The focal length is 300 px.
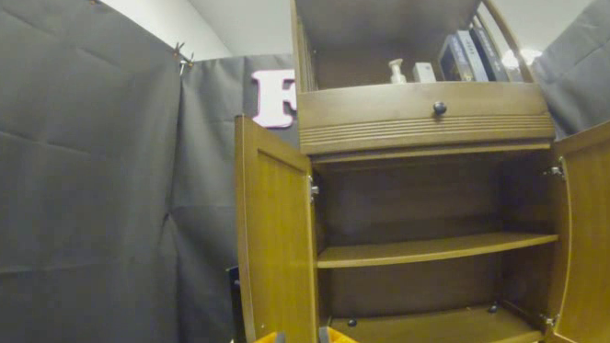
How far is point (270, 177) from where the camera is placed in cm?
42.2

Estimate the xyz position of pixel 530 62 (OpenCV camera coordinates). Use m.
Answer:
(0.645, -0.365, 0.607)

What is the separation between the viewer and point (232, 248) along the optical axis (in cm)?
125.8

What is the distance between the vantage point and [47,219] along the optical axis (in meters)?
0.646

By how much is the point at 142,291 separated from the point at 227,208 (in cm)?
57.5

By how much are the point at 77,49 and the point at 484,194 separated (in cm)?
170.4

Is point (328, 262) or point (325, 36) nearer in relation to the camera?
point (328, 262)

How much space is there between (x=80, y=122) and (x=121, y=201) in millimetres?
388

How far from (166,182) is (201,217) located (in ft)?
0.808

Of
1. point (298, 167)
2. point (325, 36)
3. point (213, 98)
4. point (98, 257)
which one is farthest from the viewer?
point (213, 98)

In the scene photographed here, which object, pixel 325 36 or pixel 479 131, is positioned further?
pixel 325 36

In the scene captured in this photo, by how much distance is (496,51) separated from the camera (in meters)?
0.763

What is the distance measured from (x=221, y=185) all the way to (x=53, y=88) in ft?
2.955

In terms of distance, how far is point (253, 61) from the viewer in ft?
5.309

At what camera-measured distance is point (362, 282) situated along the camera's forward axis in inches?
37.96

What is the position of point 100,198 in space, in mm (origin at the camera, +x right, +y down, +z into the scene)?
(-739, 99, 880)

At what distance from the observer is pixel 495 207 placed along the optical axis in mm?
882

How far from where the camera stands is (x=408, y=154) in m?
0.623

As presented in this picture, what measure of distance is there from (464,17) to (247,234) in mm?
1190

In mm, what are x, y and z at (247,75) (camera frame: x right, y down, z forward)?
(-319, -621, 1576)

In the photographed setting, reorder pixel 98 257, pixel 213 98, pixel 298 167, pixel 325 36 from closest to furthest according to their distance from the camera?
1. pixel 298 167
2. pixel 98 257
3. pixel 325 36
4. pixel 213 98

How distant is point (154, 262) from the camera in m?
1.036
